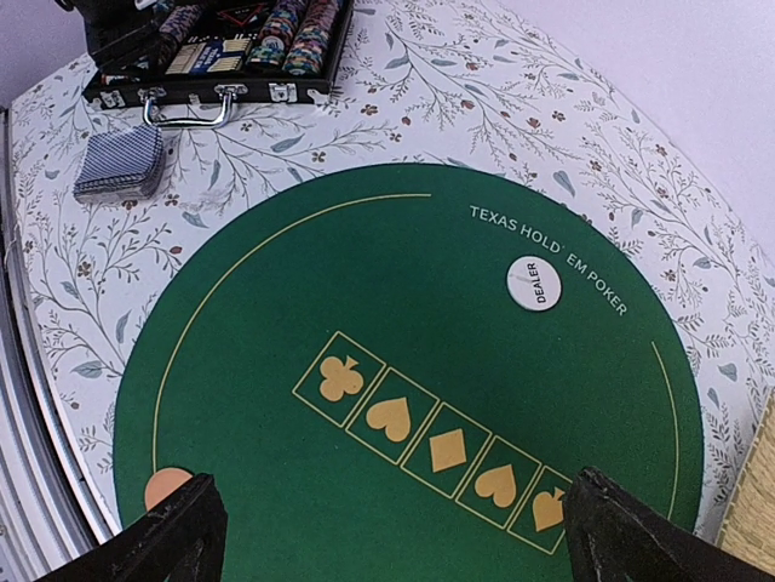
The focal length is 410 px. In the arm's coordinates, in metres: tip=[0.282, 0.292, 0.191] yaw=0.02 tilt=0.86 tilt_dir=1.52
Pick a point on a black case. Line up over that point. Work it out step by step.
Black case: at (257, 87)
Where the gripper would land: (373, 476)
Offset right in the picture: about -0.115 m
Offset up in the picture: about 0.341 m
Picture right, in the arm's axes = (cos(yaw), sin(yaw)) = (cos(0.02), sin(0.02)) = (1.000, 0.020)
Picture up, in the arm's axes = (-sin(yaw), cos(yaw)) = (-0.020, 1.000)
Move = offset right * picture right + offset up * picture up = -0.115 * (1.000, 0.020) + 0.341 * (-0.020, 1.000) = (-0.122, 0.339) m
Target = tip + move = (0.282, 0.292) + (-0.122, 0.339) = (0.160, 0.631) m
Distance to move = sqrt((-0.122)^2 + 0.339^2) = 0.360 m
Already lined up (within 0.02 m)? 0.360 >= 0.02, so no
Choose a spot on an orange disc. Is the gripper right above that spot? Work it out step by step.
Orange disc: at (165, 481)
Where the gripper would land: (373, 476)
Offset right in the picture: about -0.147 m
Offset up in the picture: about -0.014 m
Picture right, in the arm's axes = (cos(yaw), sin(yaw)) = (cos(0.02), sin(0.02)) = (1.000, 0.020)
Picture up, in the arm's axes = (-sin(yaw), cos(yaw)) = (-0.020, 1.000)
Move = offset right * picture right + offset up * picture up = -0.147 * (1.000, 0.020) + (-0.014) * (-0.020, 1.000) = (-0.147, -0.017) m
Target = tip + move = (0.282, 0.292) + (-0.147, -0.017) = (0.135, 0.275) m
Distance to move = sqrt((-0.147)^2 + (-0.017)^2) = 0.148 m
Lined up (within 0.02 m)? 0.148 >= 0.02, so no
